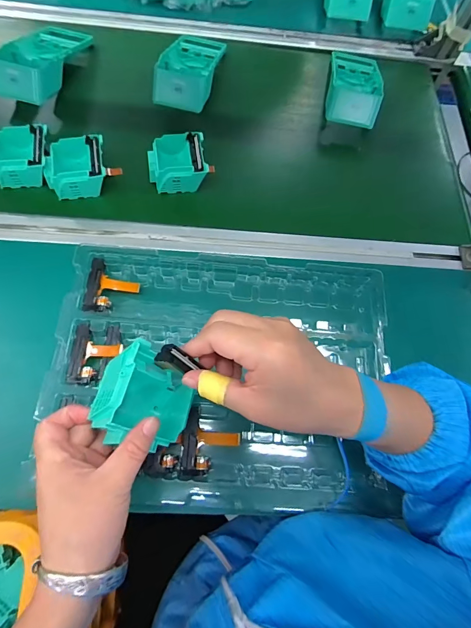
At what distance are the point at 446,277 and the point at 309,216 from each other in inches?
22.59

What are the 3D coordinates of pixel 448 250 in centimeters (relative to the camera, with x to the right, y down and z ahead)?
(31.2, -9.4, 49.5)

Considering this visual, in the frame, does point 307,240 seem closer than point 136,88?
Yes

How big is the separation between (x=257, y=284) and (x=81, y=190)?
272 mm

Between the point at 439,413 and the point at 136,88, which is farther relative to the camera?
the point at 136,88

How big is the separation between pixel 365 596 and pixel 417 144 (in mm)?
752

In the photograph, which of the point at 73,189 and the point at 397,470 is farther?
the point at 73,189

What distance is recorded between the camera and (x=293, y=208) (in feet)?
3.34

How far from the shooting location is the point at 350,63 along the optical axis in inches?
23.77

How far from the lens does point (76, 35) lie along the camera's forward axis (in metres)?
0.59

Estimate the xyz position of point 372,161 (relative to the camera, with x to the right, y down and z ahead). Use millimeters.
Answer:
(326, -362, 797)

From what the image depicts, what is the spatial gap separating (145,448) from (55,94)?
1.879 ft

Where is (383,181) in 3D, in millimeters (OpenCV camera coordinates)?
(339, -306, 771)

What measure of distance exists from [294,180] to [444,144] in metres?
0.44

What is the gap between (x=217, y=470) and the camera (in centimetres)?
36.5

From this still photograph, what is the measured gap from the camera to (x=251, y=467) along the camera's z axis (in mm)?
370

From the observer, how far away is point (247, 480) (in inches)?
14.29

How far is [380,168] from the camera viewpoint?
77.7cm

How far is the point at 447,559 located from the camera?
0.728ft

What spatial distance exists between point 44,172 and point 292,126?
2.325ft

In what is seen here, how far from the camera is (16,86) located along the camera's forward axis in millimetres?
494

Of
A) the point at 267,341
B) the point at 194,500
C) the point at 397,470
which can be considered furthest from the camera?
the point at 194,500

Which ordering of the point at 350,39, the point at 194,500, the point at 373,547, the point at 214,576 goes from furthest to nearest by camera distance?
the point at 350,39, the point at 214,576, the point at 194,500, the point at 373,547
